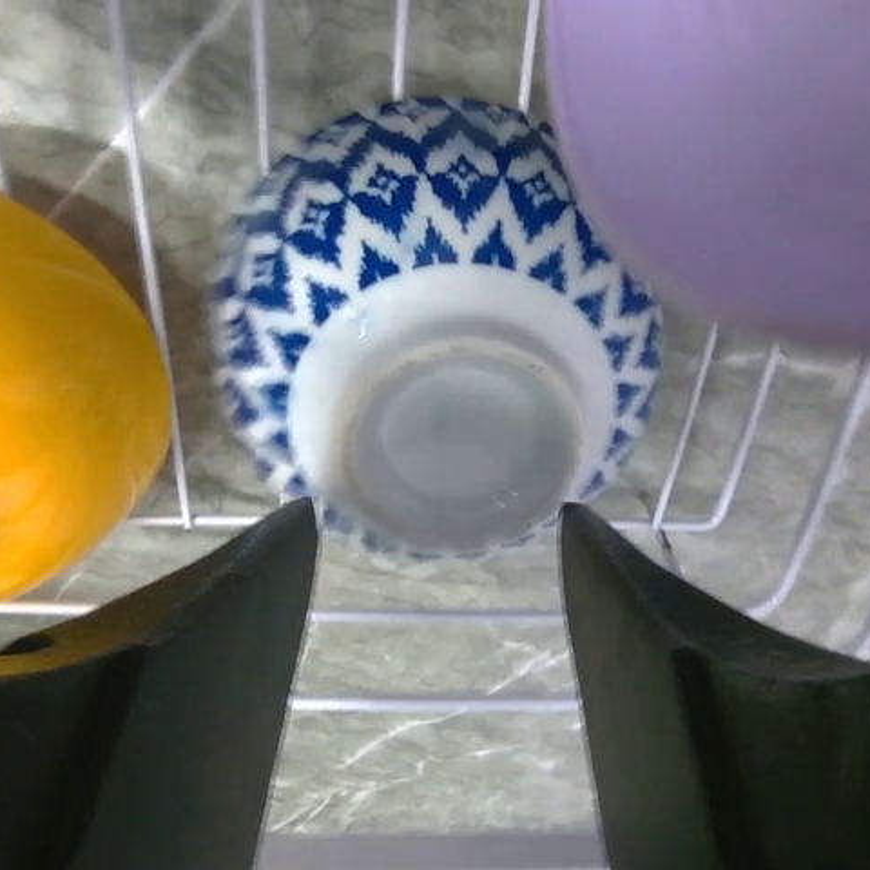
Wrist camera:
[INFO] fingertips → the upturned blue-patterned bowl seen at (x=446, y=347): 4 cm
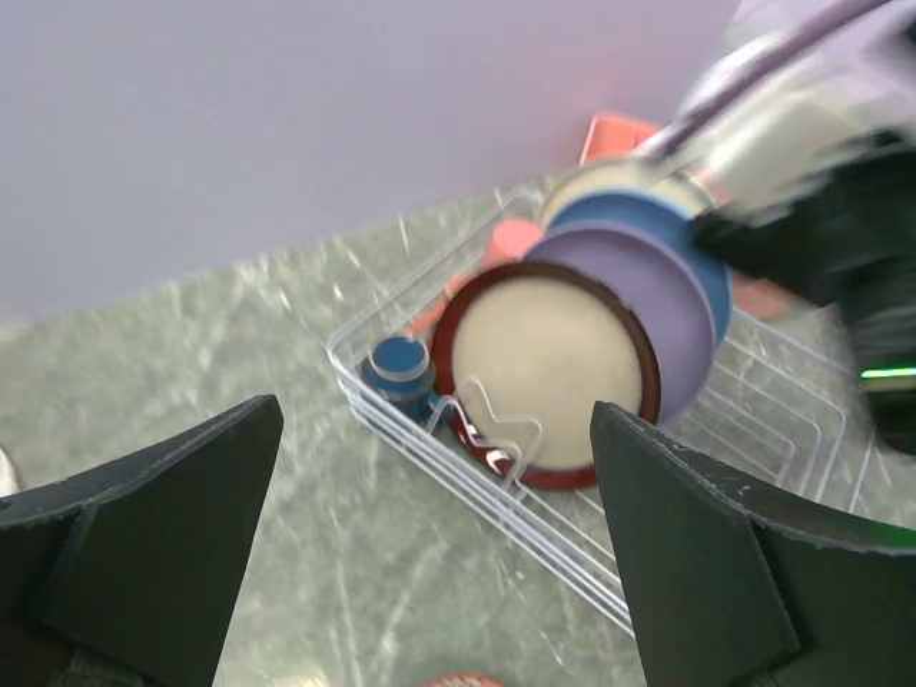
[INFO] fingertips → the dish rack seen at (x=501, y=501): 38 cm
